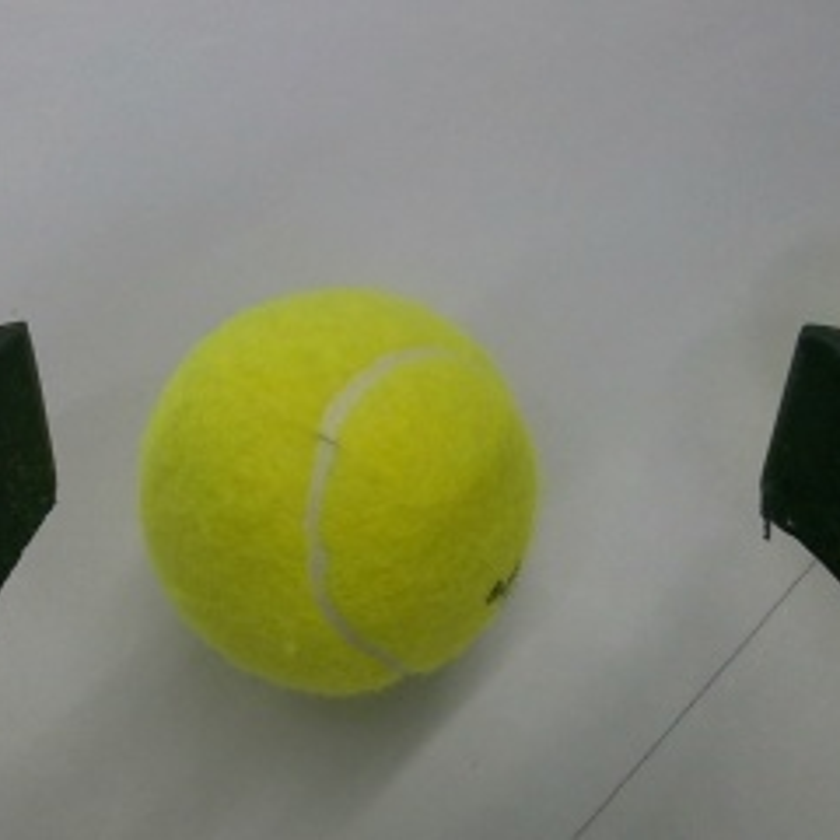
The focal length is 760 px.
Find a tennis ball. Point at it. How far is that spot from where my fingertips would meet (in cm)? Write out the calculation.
Where the fingertips would meet: pixel (393, 387), depth ≈ 10.8 cm
Tennis ball: pixel (337, 470), depth ≈ 9.9 cm
Ahead = object depth − fingertip depth = 9.9 − 10.8 = -0.9 cm
Right of the fingertips ≈ -0.8 cm
Down from the fingertips ≈ 1.1 cm
Straight-line distance = √(ahead² + right² + down²) = √((-0.9)² + (-0.8)² + 1.1²) = 1.6 cm
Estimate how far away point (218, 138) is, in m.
0.204
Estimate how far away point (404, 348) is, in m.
0.109
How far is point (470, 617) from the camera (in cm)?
11.2
